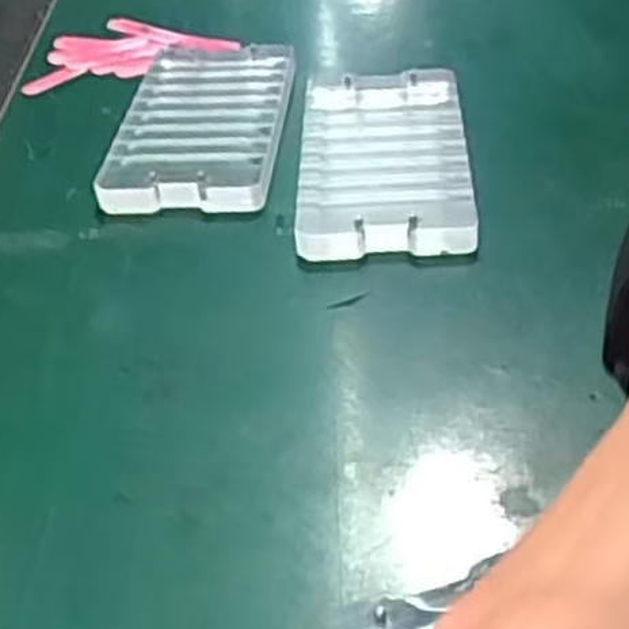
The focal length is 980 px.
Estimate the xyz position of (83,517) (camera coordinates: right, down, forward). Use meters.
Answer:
(-0.065, 0.057, 0.286)

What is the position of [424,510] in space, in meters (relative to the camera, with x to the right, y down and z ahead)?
(0.031, 0.055, 0.275)

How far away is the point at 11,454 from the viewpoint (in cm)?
30.5

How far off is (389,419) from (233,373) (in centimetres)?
5.4

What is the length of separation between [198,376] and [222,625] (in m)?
0.089

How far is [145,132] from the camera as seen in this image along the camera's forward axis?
422 mm

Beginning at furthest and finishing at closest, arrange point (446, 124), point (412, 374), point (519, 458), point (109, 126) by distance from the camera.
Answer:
1. point (109, 126)
2. point (446, 124)
3. point (412, 374)
4. point (519, 458)

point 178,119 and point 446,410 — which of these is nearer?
point 446,410

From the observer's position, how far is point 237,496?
0.938 ft

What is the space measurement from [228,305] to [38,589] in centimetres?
11.5

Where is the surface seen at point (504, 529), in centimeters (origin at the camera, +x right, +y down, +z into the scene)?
(5.1, 5.8, 26.3)

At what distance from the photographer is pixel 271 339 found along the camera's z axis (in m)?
0.330

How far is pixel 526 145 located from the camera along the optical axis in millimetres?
395

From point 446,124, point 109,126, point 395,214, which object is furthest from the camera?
point 109,126

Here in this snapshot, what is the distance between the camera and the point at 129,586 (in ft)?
0.879

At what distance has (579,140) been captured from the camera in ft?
1.298

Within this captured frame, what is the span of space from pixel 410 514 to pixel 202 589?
0.194 feet

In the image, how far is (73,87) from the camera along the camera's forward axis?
48.2cm

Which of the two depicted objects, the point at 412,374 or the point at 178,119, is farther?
the point at 178,119

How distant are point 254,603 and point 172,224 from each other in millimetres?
175

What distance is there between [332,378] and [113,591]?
0.093 m

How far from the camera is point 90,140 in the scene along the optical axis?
0.440 metres
